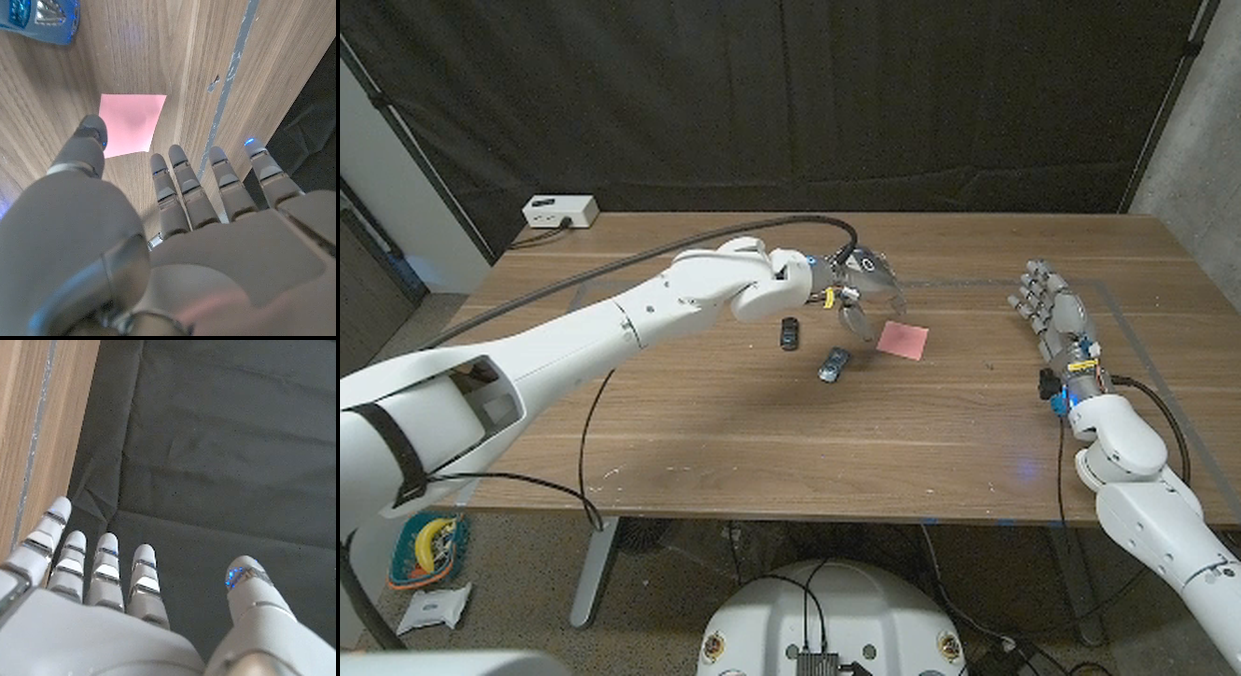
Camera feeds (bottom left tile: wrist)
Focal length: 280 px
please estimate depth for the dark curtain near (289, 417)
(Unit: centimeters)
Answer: 63.3 centimeters or so.
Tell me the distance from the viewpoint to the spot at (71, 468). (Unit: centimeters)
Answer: Depth: 53.3 centimeters.
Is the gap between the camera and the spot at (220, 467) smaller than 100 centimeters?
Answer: yes
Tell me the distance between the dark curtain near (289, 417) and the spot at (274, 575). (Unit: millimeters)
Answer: Roughly 306 millimeters in a straight line.
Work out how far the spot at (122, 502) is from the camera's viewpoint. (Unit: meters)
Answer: I'd say 0.576 meters.
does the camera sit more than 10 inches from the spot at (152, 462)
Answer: yes
